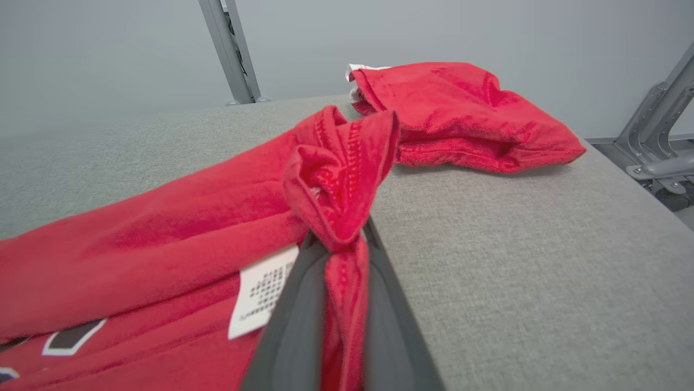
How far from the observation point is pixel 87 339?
0.372 ft

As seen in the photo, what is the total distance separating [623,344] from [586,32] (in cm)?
71.7

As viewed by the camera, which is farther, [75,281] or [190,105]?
[190,105]

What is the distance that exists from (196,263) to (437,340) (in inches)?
4.85

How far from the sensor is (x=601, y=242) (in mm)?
159

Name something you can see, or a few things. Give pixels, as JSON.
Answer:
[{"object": "white tag", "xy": [260, 296]}]

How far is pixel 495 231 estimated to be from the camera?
0.553 ft

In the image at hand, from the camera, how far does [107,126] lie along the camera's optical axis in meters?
0.325

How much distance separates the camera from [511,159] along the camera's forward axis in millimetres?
199

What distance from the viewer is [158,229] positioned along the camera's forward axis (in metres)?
0.144

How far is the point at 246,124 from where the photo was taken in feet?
0.946

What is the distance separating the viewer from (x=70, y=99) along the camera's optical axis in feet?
1.912

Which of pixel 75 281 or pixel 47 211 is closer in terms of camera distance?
pixel 75 281

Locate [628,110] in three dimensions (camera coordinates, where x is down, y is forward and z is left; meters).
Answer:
(-0.222, 0.682, -0.772)

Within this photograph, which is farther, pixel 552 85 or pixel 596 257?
pixel 552 85

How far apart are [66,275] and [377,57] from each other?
59.9 cm

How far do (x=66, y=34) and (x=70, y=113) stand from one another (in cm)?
19.3

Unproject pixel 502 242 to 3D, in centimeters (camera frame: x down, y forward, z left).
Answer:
(3.1, 16.3, -9.8)
